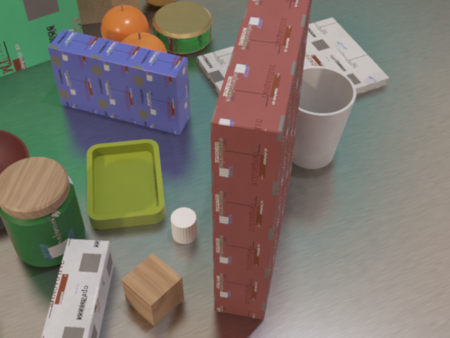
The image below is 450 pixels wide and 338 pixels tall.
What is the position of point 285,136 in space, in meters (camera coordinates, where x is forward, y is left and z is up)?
(0.507, -0.046, 0.025)

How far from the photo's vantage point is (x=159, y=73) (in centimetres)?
76.1

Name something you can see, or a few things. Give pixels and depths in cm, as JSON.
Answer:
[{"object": "cup", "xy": [321, 127], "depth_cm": 72.6}, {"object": "box", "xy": [255, 151], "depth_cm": 47.6}]

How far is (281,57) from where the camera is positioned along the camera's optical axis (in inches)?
20.07

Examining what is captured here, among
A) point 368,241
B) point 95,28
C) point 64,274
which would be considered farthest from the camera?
point 95,28

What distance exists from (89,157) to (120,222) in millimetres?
101

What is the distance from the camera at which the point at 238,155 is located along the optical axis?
1.586 feet

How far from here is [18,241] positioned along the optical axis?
2.188 ft

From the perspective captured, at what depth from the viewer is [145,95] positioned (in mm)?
796

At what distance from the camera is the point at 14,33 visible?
2.840ft

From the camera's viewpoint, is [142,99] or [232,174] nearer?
[232,174]

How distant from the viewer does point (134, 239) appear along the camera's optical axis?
2.377 ft

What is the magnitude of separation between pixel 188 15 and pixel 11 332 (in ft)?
1.64

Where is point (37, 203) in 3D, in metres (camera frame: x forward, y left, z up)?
(0.632, 0.180, -0.033)

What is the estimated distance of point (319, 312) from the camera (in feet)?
2.19

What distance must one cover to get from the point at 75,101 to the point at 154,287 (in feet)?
1.04

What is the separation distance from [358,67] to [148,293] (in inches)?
17.71
